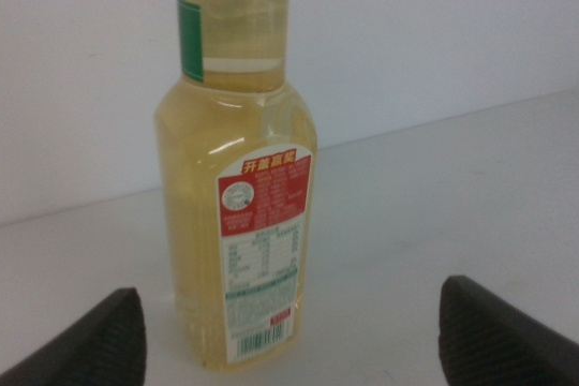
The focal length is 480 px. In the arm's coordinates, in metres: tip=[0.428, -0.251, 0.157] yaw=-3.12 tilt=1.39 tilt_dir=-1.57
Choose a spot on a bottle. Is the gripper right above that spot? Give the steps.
Bottle: pixel (242, 216)
Going straight down, the gripper lands: below the picture
Gap right in the picture ≈ -0.017 m
Gap up in the picture ≈ 0.074 m
Picture right, in the arm's axes = (cos(yaw), sin(yaw)) = (cos(-3.12), sin(-3.12)) = (-1.000, -0.022)
Picture up, in the arm's axes = (-sin(yaw), cos(yaw)) = (0.022, -1.000)
Move = gap right × picture right + gap up × picture up = -0.017 × (-1.000, -0.022) + 0.074 × (0.022, -1.000) = (0.019, -0.074) m
Goal = tip + move = (0.428, -0.251) + (0.019, -0.074) = (0.447, -0.325) m
Distance to move = √(0.019² + (-0.074)²) = 0.076 m
Lined up (within 0.02 m)? 0.076 ≥ 0.02, so no
